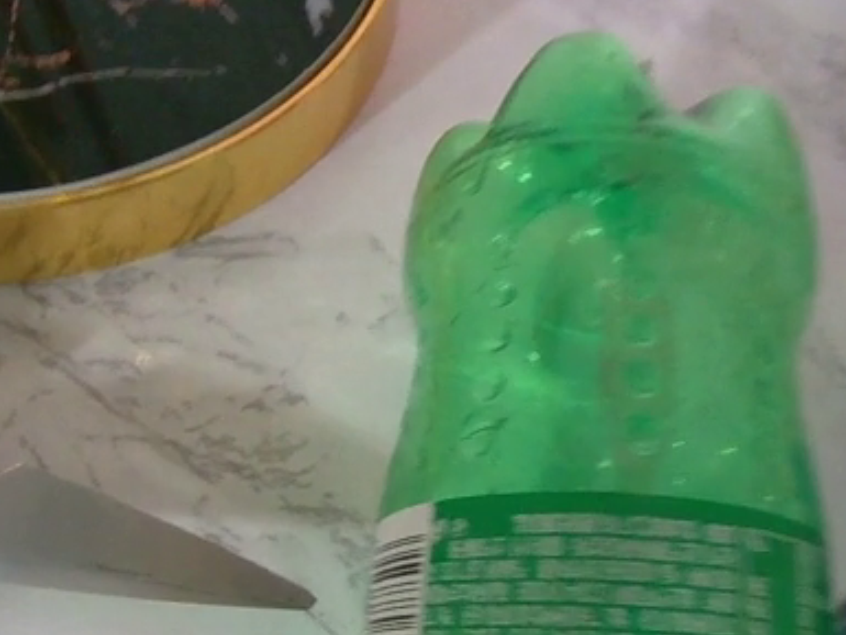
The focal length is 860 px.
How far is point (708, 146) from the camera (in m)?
0.115
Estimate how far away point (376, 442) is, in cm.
14.9
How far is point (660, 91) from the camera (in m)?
0.189
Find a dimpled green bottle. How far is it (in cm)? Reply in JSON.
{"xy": [605, 556], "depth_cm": 8.9}
